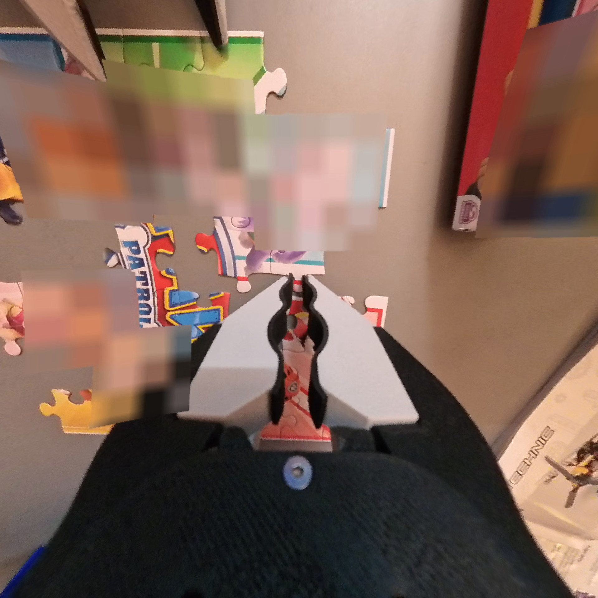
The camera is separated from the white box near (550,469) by 0.190 meters.
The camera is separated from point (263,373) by 0.075 meters.
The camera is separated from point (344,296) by 0.160 meters.
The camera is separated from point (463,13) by 0.117 meters.
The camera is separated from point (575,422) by 0.181 meters.
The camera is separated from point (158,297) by 0.159 meters.
